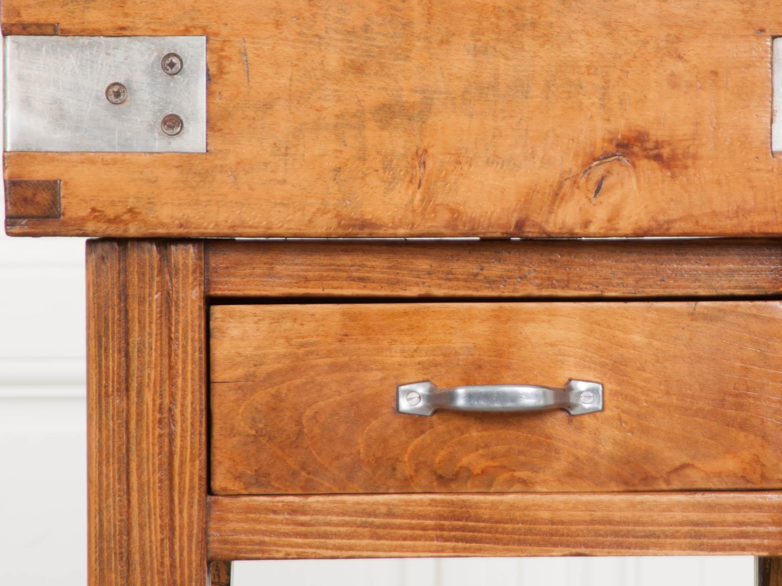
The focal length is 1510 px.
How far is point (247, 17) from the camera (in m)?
0.76
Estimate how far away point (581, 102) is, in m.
0.77
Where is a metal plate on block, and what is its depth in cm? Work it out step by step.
Location: (105, 93)
Endpoints: (4, 93), (205, 95)
Span in the image = √((205 − 4)² + (95 − 93)²) = 201 px
True span ≈ 10.2 cm
Distance = focal length × true span / span in the image = 1510 × 10.2 / 201 = 76.6 cm
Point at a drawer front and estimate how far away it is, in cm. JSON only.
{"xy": [372, 350], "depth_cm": 78.7}
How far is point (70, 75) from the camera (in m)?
0.76
